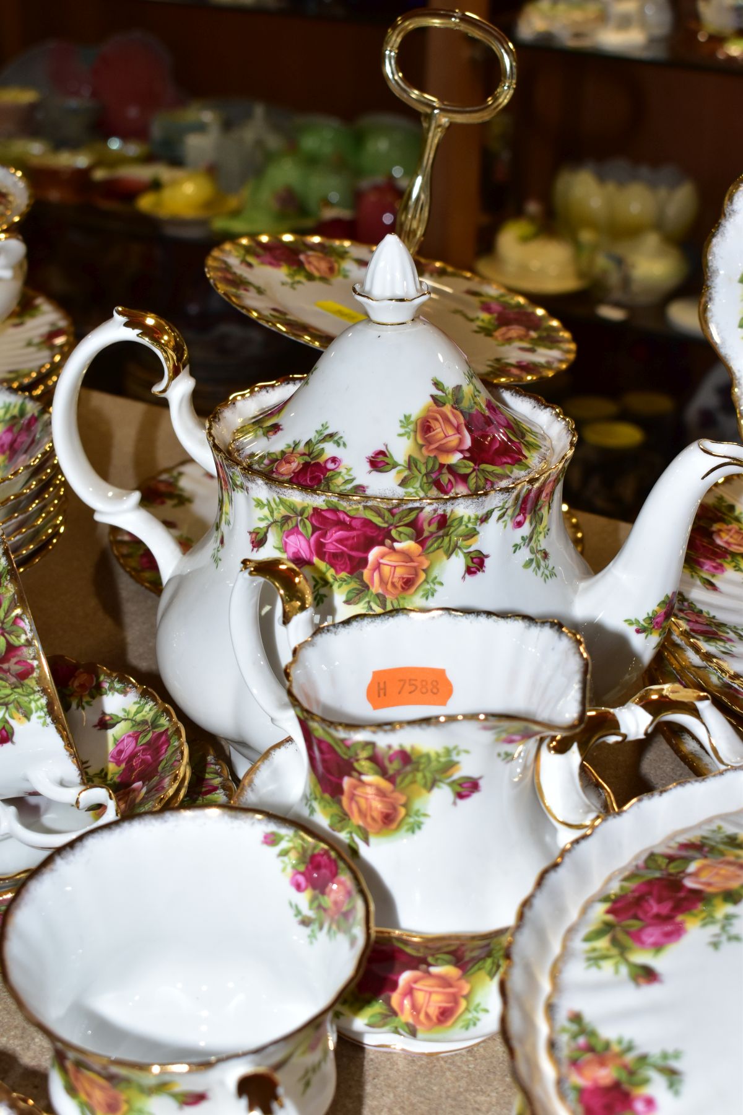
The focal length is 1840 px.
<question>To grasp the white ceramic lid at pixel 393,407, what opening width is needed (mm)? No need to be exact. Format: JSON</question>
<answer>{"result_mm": 106}</answer>
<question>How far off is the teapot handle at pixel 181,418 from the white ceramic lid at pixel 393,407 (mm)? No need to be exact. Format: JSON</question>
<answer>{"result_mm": 91}</answer>
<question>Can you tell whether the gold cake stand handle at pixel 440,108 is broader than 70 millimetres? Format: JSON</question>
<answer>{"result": false}</answer>
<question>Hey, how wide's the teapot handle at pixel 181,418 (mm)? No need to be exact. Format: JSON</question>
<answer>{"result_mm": 56}</answer>
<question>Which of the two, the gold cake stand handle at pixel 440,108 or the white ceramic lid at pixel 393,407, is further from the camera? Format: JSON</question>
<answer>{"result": "gold cake stand handle"}</answer>
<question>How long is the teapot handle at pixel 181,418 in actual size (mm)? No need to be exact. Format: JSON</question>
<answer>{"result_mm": 101}</answer>
